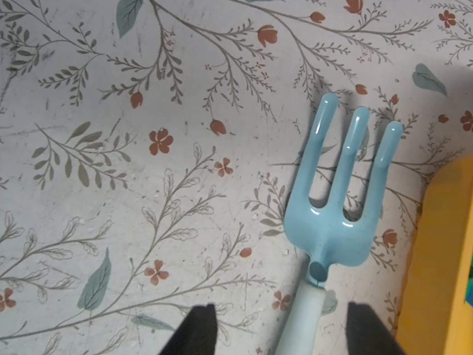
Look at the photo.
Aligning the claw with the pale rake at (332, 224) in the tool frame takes 0.038m to the right and 0.048m down.
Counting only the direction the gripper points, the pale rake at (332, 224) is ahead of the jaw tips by 0.100m.
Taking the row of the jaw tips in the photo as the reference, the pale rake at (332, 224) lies above it.
